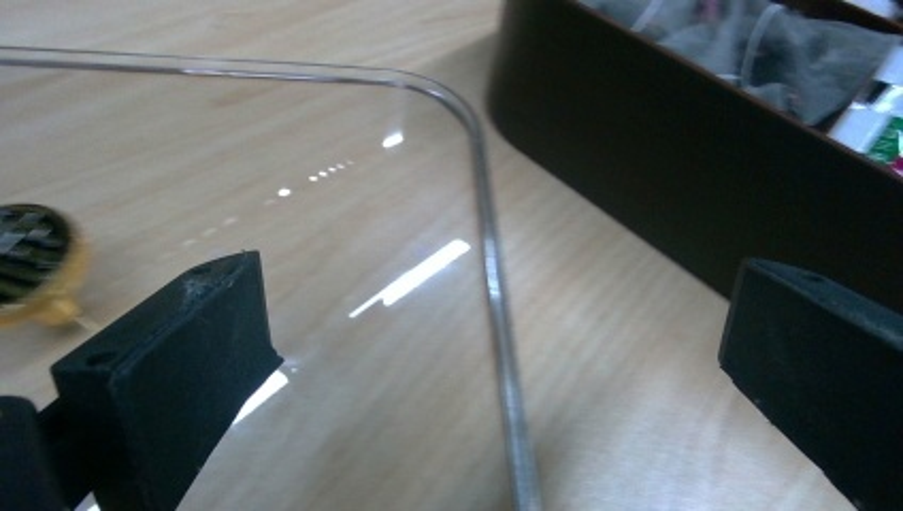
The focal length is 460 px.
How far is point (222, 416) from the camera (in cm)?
7.3
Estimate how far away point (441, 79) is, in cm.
21.7
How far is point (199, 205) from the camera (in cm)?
16.0
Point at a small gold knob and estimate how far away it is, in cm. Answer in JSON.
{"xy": [33, 260], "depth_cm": 10.5}
